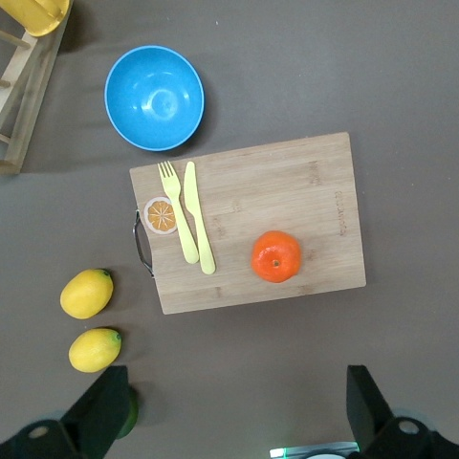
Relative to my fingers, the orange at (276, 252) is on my right.
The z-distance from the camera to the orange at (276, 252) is 50.9 cm.
